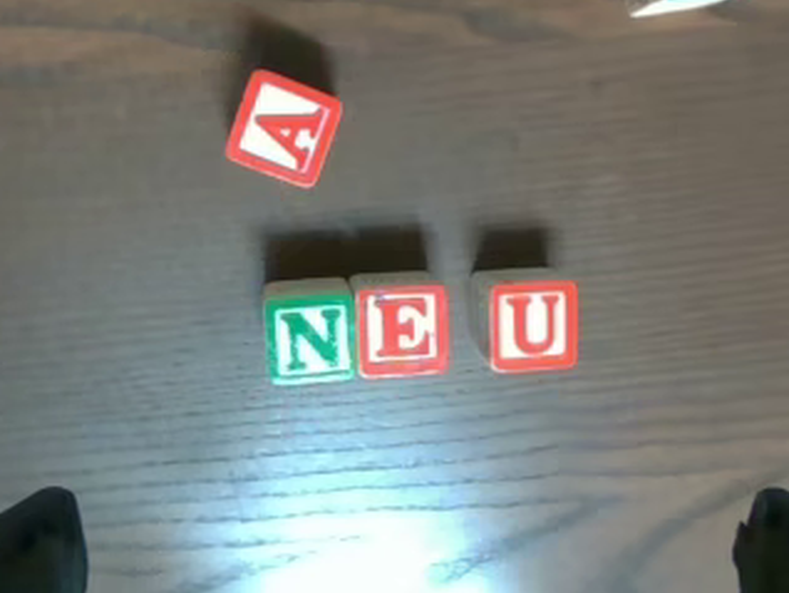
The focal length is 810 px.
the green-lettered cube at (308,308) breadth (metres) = 0.028
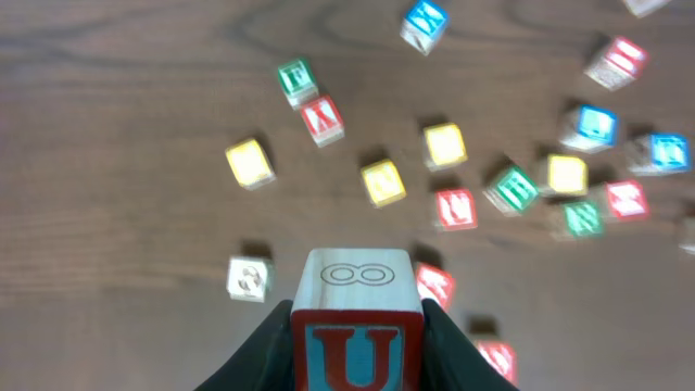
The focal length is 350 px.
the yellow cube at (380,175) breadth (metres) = 0.031
